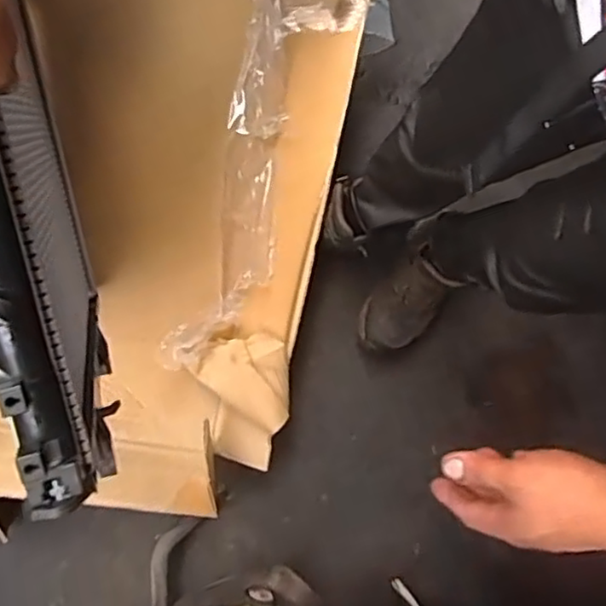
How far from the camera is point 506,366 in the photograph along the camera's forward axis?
4.250 ft

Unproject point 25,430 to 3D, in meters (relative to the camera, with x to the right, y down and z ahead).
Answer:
(-0.199, 0.087, 0.455)

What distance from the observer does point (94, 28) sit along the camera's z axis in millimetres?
983

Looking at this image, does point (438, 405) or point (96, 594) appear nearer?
point (96, 594)

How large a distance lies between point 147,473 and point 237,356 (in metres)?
0.23

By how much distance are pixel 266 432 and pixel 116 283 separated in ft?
1.13

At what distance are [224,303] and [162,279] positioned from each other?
115 millimetres

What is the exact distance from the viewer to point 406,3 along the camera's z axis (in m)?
1.25

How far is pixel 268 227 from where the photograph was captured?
3.593 feet

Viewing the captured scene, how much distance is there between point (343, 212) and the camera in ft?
3.46

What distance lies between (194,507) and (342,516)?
0.28 meters

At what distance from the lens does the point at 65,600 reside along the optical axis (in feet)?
3.66

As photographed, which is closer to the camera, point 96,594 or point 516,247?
point 516,247

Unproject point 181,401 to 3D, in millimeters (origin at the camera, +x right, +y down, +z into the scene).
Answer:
(-213, 155, 1097)

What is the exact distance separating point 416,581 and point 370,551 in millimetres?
121

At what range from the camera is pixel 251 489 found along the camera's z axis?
3.926 ft

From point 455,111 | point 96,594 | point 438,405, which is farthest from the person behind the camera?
point 438,405

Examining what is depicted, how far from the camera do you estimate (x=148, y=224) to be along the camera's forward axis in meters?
1.07

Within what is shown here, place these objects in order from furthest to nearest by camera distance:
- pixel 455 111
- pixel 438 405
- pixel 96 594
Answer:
pixel 438 405 → pixel 96 594 → pixel 455 111

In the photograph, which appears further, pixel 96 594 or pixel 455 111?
pixel 96 594

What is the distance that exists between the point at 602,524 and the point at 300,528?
814 mm

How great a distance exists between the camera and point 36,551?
3.799 feet

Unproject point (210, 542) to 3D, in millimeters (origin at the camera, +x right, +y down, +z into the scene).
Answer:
(-168, 392, 1150)
